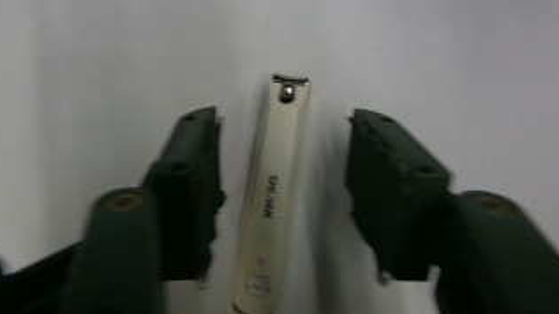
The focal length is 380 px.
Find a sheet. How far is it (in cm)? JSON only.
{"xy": [53, 22], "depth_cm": 13.4}
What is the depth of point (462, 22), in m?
0.118
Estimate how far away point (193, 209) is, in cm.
7.3
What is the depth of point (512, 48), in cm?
11.5
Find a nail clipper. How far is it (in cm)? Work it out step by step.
Pixel: (268, 203)
Edge pixels: (244, 196), (292, 205)
Apparent size = √((292 − 244)² + (205 − 196)²) = 49 px
True size ≈ 1.5 cm
Distance from the camera = focal length × true size ÷ apparent size = 380 × 1.5 ÷ 49 = 11.6 cm
